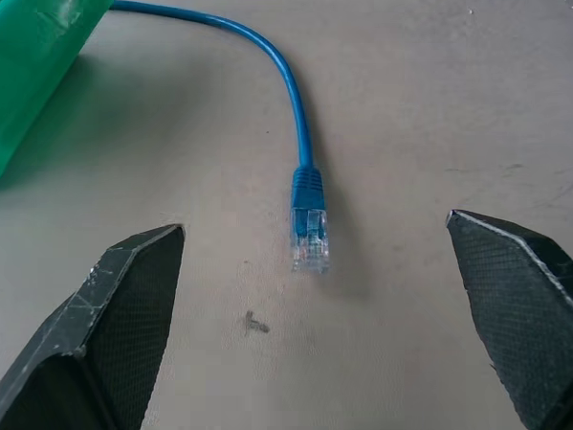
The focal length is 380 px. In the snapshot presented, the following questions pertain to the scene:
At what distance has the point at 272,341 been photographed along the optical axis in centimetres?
11.2

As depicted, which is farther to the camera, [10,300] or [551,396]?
[10,300]

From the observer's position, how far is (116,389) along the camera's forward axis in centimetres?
6.3

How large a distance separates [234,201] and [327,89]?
2.89 inches

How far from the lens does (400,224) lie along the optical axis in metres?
0.132

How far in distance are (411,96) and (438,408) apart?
12.9 cm

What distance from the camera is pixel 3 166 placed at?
145mm

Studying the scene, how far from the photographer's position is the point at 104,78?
7.22 inches

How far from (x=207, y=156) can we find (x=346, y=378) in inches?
3.87

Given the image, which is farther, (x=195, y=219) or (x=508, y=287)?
(x=195, y=219)

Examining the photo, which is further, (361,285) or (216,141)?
(216,141)

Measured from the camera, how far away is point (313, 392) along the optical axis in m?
0.104

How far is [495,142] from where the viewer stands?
0.502ft

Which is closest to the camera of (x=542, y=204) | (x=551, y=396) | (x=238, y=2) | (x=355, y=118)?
(x=551, y=396)

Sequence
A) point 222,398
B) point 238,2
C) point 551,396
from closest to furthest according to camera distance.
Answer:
point 551,396
point 222,398
point 238,2

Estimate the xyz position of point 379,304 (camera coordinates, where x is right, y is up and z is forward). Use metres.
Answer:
(0.028, -0.027, 0.116)

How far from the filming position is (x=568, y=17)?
7.78 inches

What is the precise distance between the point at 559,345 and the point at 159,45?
0.208m

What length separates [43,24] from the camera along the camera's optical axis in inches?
6.16

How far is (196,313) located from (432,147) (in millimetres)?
111

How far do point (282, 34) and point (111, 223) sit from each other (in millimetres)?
132

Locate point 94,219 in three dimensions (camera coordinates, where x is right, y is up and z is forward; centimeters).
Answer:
(-7.0, -0.2, 13.7)

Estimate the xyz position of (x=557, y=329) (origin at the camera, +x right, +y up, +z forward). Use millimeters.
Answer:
(45, -19, 63)
